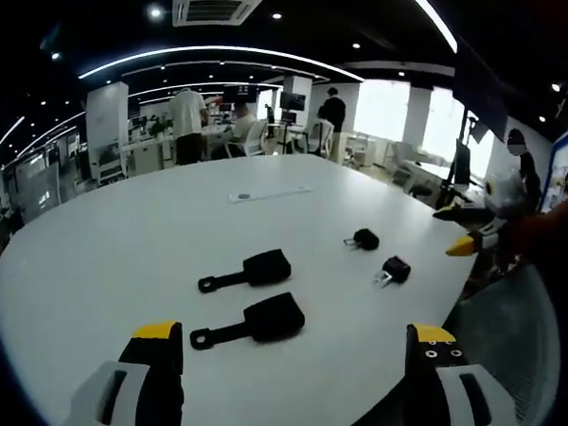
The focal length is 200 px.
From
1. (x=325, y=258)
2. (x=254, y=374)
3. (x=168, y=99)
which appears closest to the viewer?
(x=254, y=374)

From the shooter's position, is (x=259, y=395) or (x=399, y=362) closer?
(x=259, y=395)

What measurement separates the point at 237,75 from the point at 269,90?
1277mm

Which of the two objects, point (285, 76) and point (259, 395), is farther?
point (285, 76)

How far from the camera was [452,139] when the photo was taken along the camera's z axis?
302.2 centimetres

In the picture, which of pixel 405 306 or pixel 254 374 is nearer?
pixel 254 374

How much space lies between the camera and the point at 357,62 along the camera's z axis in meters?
3.915

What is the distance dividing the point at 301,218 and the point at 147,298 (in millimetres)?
414

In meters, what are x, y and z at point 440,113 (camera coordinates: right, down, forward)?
(3.495, -2.383, 3.101)

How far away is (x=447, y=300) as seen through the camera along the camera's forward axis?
27.9cm

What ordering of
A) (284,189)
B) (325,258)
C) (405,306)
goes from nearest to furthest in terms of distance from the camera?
(405,306) < (325,258) < (284,189)

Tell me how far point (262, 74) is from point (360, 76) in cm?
325.7

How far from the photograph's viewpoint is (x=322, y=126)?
284.3 cm

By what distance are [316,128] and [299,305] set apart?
118.87 inches

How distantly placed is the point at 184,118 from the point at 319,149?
2020 millimetres

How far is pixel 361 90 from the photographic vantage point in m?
4.640

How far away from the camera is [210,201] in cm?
59.5

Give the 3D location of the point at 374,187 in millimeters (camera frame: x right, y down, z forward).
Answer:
(408, -119, 841)

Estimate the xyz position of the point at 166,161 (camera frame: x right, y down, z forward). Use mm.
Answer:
(-1851, -841, 2698)

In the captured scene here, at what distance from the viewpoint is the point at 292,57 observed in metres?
3.914

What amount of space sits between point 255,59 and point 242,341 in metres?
6.093

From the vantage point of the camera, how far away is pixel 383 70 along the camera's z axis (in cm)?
389.1

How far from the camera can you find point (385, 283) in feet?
1.090
